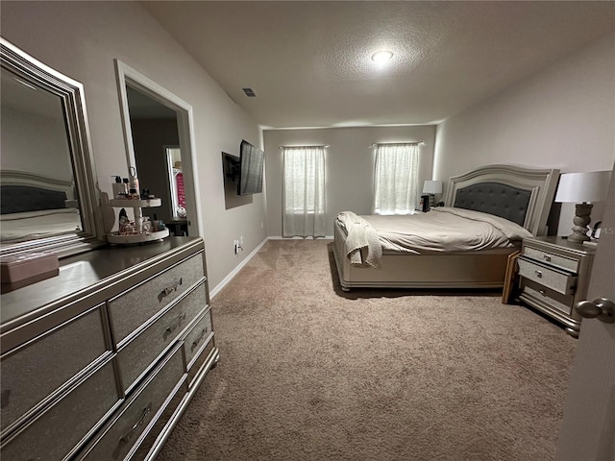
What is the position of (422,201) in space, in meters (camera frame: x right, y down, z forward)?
(2.24, -0.57, 4.79)

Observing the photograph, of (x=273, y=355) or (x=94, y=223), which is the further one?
(x=273, y=355)

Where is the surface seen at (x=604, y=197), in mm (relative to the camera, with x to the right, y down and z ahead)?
(2150, -240, 1771)

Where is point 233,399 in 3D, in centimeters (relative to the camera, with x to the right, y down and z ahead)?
(-41, 95, 138)

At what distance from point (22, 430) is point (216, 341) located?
4.52 feet

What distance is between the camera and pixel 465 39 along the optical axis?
6.77 ft

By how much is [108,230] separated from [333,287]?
84.5 inches

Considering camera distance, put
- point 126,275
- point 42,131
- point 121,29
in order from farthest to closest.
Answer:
point 121,29
point 42,131
point 126,275

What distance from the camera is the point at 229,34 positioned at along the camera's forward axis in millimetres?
1942

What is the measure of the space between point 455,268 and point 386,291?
2.46ft

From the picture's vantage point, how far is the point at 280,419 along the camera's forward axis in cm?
126

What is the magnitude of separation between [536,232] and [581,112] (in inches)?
44.8

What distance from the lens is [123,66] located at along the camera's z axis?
151cm

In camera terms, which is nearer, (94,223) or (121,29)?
(94,223)

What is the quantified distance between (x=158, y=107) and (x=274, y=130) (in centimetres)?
215

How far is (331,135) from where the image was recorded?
5.05 m

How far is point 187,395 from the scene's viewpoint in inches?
50.3

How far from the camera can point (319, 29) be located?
192 cm

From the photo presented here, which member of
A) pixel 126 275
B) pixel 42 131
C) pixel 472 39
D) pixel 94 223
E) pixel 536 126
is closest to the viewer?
pixel 126 275

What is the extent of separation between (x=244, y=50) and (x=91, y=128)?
149 centimetres

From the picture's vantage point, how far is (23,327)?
0.57 metres

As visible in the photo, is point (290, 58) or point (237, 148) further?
point (237, 148)

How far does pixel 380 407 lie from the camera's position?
4.33 ft
